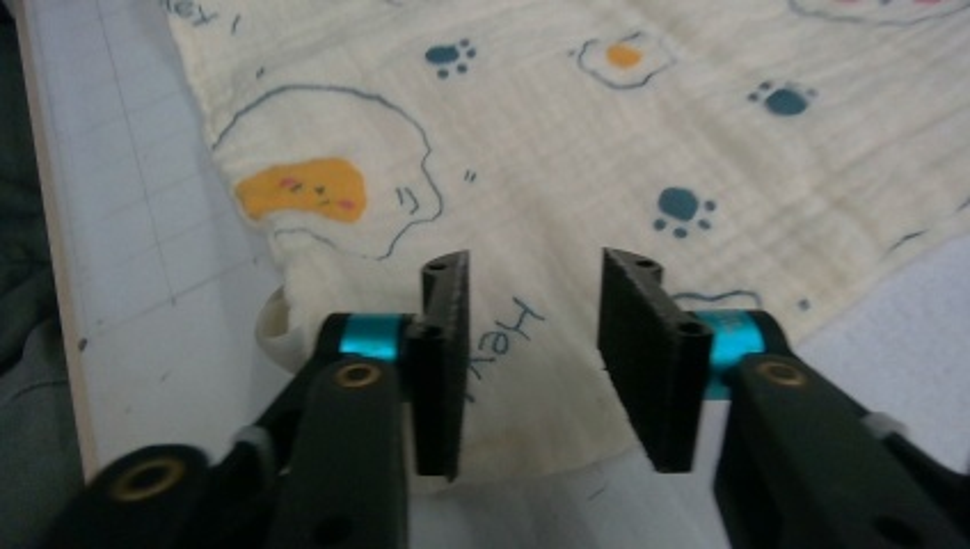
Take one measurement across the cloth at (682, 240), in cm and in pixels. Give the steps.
True size ≈ 18.1 cm
Edge pixels: (266, 240), (943, 240)
Size in pixels = 943 - 266 = 677 px
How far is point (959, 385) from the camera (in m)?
0.112
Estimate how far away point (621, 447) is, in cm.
11.1
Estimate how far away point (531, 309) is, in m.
0.127
